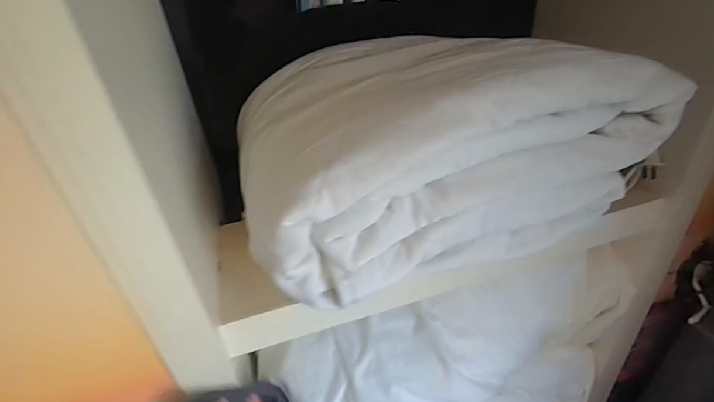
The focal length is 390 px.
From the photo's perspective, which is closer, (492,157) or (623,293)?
(492,157)

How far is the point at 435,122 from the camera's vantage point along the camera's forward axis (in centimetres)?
29.8

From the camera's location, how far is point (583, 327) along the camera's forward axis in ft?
1.860

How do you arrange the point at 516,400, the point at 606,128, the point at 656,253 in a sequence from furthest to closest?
the point at 516,400 > the point at 656,253 > the point at 606,128

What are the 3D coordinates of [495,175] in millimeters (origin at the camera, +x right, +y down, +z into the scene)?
(122, -22, 343)

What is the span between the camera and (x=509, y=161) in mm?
343

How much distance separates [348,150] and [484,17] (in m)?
0.536

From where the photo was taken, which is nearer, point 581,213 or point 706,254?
point 581,213

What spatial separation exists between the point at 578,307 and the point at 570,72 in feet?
1.222

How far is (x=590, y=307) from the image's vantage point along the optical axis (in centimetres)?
54.6

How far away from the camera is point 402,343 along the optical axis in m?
0.442

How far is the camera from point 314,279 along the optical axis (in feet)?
1.075

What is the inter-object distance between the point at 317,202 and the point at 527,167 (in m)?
0.195

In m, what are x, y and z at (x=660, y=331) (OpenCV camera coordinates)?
(0.488, 0.210, 0.610)

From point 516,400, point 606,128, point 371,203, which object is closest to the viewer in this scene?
point 371,203

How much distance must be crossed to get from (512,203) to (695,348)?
0.419m

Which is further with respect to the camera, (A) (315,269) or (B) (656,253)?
(B) (656,253)

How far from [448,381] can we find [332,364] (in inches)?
5.20

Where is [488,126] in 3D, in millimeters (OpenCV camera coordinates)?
(104, -58, 308)

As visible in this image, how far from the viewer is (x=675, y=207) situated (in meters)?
0.448

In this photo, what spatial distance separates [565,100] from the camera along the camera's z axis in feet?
1.067

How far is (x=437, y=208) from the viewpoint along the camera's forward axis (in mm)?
335

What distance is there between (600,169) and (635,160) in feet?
0.112
